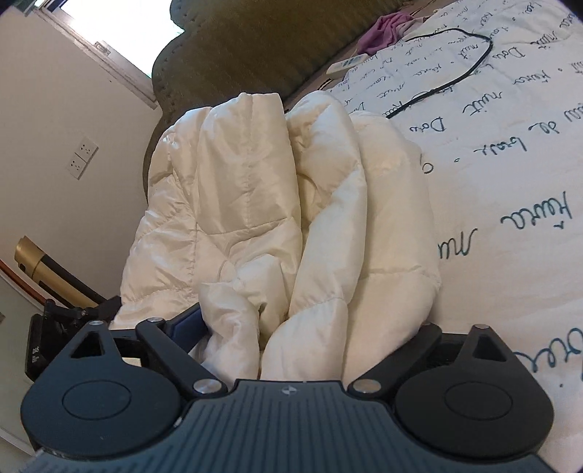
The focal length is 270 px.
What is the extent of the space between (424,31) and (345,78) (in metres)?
0.215

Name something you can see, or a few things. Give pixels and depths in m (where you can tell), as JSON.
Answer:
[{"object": "white remote", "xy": [346, 63]}, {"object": "black cable", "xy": [448, 84]}, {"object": "green padded headboard", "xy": [254, 39], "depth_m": 0.942}, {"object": "purple cloth", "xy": [383, 31], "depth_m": 0.595}]

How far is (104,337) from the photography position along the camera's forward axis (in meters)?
0.068

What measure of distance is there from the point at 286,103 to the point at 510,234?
45.17 inches

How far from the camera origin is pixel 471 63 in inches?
8.05

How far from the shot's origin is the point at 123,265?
3.702 feet

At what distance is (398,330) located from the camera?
81mm

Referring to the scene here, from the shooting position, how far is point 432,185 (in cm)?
16.2

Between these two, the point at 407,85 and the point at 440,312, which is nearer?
the point at 440,312

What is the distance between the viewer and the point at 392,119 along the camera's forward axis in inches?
10.11

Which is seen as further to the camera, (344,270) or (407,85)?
(407,85)

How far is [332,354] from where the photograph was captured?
3.40 inches

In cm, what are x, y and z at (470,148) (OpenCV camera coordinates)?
(12.8, -6.7, 15.2)

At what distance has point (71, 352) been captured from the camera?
5.8 cm

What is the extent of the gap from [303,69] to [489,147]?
46.48 inches

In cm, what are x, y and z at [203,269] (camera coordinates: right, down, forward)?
(-5.2, 1.6, 16.1)

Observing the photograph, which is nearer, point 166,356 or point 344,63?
point 166,356

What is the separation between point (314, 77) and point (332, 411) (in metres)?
1.280
